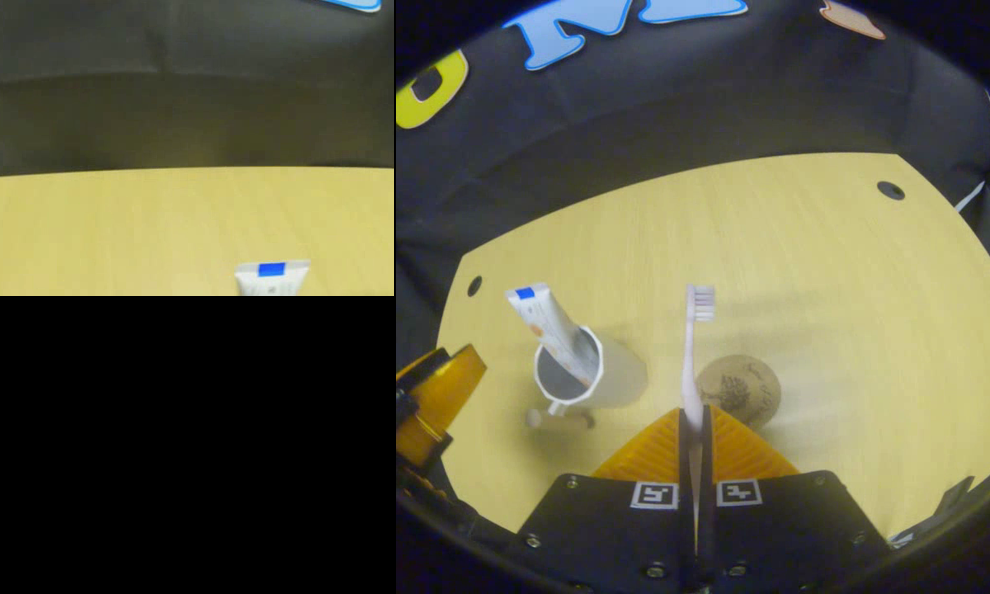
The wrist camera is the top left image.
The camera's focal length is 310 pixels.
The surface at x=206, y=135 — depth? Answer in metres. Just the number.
0.57
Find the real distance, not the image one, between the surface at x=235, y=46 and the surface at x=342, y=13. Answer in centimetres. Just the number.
23
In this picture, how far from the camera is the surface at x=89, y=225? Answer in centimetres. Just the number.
41
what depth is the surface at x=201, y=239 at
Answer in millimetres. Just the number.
413
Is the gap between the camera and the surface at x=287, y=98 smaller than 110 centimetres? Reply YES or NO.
YES
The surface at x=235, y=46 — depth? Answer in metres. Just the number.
0.49
